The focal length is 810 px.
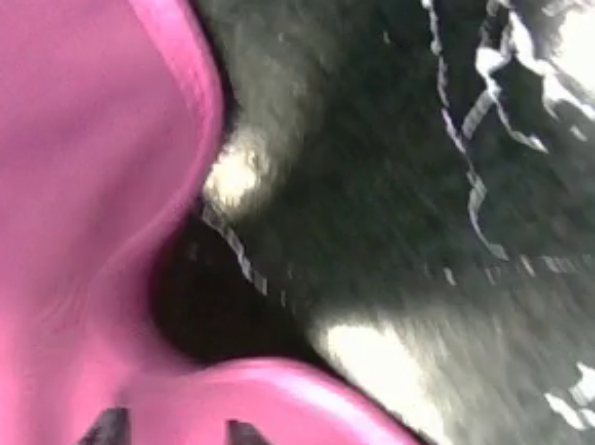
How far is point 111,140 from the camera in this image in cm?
15.7

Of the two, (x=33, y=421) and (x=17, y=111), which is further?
(x=33, y=421)

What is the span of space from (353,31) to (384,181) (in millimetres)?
26

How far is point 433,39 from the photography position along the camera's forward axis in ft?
0.46

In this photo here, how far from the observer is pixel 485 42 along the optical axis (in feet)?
0.46

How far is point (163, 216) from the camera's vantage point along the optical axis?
0.527 ft

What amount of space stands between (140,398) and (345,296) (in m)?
0.06

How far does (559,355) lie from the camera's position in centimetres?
15.6

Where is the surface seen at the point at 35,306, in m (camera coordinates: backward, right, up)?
(-0.175, -0.059, -0.019)

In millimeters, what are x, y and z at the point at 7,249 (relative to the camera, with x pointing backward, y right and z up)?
(-170, -63, -5)

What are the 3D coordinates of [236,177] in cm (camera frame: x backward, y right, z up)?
(-15.5, -1.2, 0.8)

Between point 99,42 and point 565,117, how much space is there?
82 millimetres

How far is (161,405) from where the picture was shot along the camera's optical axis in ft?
0.58

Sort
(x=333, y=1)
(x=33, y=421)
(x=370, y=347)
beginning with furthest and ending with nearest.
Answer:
(x=33, y=421) > (x=370, y=347) > (x=333, y=1)

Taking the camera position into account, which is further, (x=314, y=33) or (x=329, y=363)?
(x=329, y=363)

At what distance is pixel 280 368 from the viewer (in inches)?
6.39

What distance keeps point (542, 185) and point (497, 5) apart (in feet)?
0.10

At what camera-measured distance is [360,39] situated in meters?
0.14

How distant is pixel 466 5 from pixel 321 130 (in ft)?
0.10

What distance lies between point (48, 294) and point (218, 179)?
0.05 m

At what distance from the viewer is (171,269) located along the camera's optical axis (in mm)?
165

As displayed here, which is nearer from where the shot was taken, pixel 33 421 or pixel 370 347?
pixel 370 347

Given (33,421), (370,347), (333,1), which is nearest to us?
(333,1)
